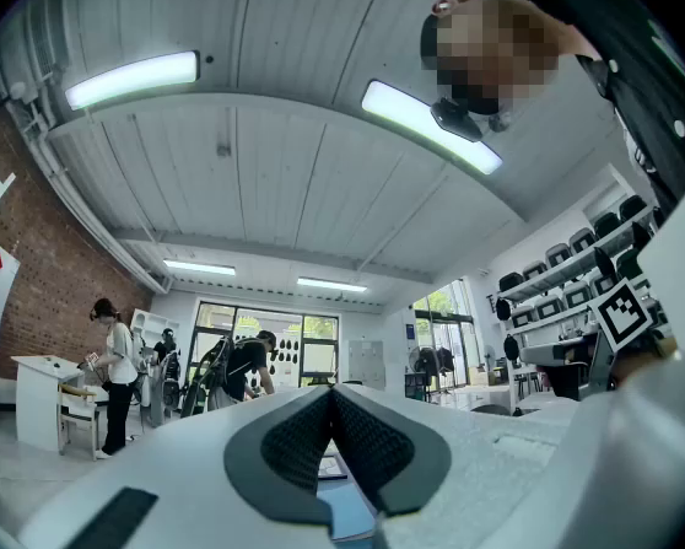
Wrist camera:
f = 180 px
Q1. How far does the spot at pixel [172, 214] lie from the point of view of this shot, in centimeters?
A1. 194.4cm, roughly.

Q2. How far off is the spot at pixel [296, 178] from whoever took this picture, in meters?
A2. The depth is 1.780m.

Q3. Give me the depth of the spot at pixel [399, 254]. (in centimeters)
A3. That's 302.9cm.

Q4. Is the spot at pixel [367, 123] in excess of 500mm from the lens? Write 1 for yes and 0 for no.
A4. 1

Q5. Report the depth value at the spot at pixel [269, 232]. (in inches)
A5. The depth is 97.3in.

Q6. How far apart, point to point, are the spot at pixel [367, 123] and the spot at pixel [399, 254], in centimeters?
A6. 213.3cm

